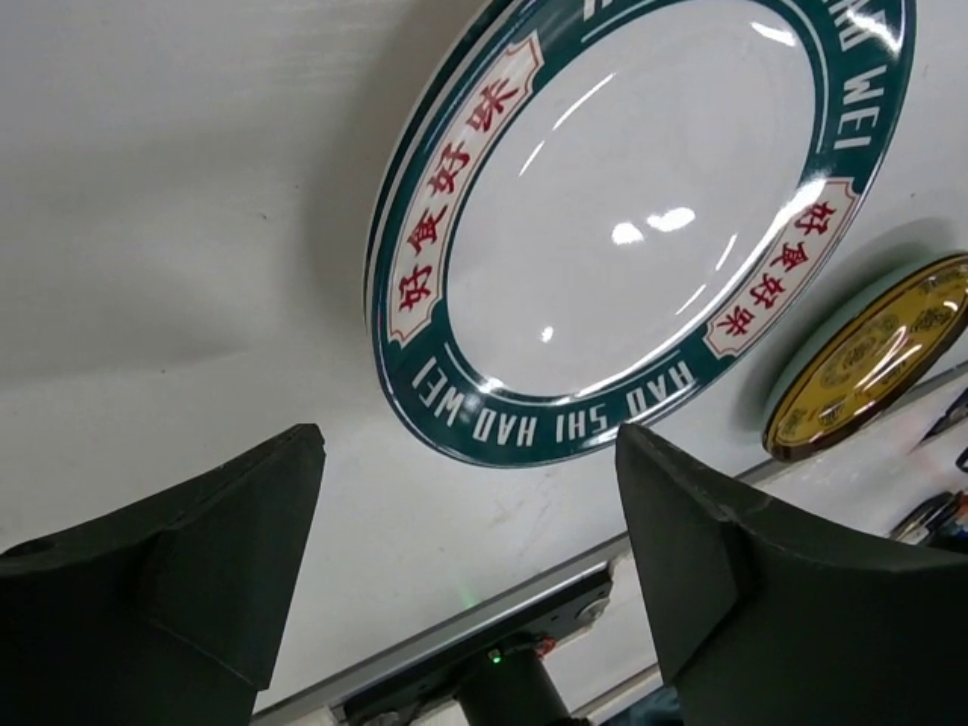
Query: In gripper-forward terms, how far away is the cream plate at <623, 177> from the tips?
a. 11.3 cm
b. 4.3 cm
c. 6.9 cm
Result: c
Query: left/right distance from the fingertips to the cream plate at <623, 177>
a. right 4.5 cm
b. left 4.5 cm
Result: a
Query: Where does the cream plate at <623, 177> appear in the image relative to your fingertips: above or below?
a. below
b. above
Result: b
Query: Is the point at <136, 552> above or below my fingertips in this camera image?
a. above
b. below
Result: b
